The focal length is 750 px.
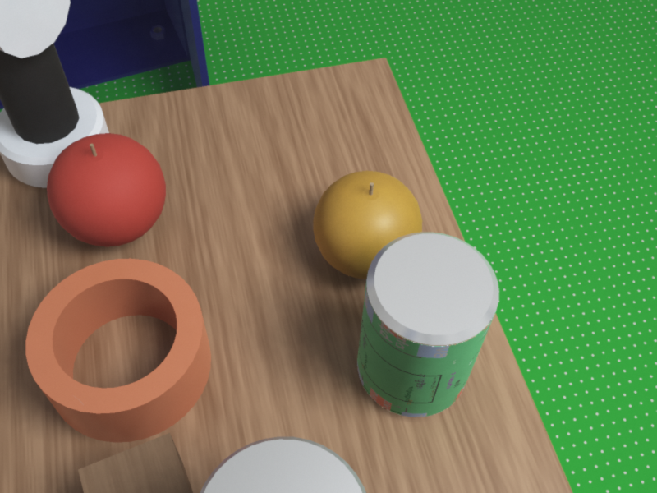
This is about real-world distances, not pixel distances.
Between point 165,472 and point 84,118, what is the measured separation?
299mm

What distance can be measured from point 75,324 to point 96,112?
183mm

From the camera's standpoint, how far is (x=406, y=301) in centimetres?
40.7

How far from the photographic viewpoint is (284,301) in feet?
1.744

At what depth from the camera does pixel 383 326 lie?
0.406 meters

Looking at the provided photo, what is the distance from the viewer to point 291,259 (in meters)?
0.552

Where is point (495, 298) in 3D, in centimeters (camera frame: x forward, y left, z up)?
(41.1, -9.2, -2.9)

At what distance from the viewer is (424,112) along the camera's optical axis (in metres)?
1.738

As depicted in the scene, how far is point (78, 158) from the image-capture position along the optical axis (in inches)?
19.92

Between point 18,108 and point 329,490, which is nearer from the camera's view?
point 329,490

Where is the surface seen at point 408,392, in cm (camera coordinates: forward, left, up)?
(45.0, -4.8, -8.8)

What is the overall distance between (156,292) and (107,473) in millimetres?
123

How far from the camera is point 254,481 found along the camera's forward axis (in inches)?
12.73

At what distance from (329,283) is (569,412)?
0.933 m

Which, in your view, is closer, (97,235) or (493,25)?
(97,235)

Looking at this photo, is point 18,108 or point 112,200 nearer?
point 112,200

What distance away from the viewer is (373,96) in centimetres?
65.0
